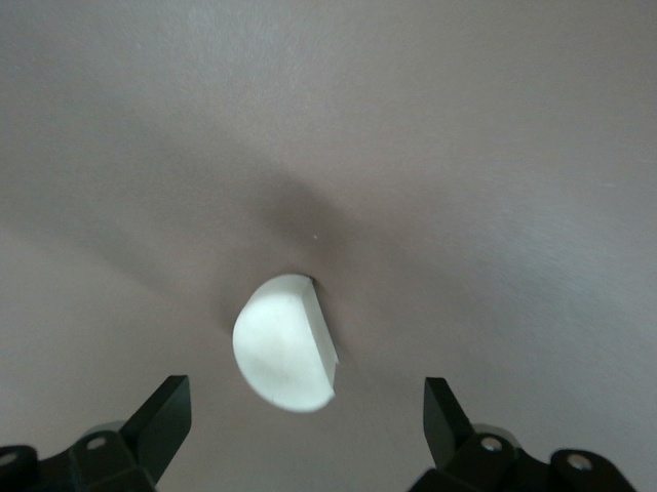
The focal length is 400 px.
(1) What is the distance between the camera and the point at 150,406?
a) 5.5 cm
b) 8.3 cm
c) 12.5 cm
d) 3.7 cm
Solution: c) 12.5 cm
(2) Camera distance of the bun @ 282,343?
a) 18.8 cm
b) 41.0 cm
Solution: a) 18.8 cm
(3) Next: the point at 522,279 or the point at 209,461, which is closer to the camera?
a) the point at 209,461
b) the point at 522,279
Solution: b) the point at 522,279
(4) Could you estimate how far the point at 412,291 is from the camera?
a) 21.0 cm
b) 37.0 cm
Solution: a) 21.0 cm
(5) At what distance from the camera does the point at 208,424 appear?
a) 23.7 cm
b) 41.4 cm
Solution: a) 23.7 cm
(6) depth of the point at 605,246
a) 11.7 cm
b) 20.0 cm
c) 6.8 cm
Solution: b) 20.0 cm
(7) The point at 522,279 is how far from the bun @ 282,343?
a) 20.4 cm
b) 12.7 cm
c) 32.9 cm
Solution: b) 12.7 cm
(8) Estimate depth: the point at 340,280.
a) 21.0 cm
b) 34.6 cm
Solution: a) 21.0 cm
